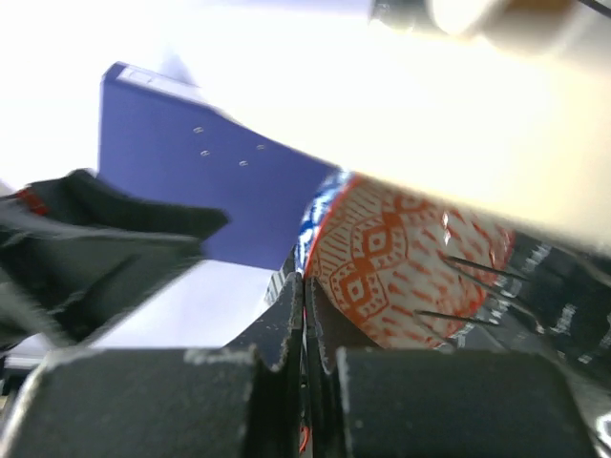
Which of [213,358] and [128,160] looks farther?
[128,160]

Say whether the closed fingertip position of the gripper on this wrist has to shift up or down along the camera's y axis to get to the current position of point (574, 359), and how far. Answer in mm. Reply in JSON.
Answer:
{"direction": "down", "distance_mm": 48}

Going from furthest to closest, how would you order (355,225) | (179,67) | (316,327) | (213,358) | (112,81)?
(179,67) > (112,81) > (355,225) > (316,327) > (213,358)

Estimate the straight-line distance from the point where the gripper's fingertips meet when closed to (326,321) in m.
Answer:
0.055

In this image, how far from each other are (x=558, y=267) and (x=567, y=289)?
14 mm

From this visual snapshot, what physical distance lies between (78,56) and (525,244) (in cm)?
60.1

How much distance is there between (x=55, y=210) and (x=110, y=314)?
9.7cm

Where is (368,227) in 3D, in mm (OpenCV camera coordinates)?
(27, -3, 171)

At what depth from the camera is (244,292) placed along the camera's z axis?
76.6cm

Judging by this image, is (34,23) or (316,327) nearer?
(316,327)

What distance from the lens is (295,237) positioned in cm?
64.9

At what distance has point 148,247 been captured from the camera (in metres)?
0.194

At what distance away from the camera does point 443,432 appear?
1.15 inches

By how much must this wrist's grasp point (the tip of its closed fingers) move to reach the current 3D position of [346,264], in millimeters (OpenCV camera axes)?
(18, -5, 19)

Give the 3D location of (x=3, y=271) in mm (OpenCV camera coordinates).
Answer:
(-144, 18, 174)

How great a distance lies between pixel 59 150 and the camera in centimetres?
57.1

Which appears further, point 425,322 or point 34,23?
point 34,23

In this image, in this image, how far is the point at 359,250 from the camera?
0.172 meters

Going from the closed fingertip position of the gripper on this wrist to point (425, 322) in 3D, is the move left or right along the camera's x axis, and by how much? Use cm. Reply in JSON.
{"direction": "right", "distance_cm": 5.9}

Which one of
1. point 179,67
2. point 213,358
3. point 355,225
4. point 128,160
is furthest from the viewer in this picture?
point 179,67

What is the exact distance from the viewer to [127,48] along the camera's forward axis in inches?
20.83

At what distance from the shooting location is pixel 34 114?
54.2cm

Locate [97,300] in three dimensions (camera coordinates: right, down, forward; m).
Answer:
(-0.112, 0.035, 0.196)

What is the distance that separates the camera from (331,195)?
13.6cm

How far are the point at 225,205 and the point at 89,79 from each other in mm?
265

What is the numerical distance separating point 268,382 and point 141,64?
0.613 metres

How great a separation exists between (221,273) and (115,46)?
16.38 inches
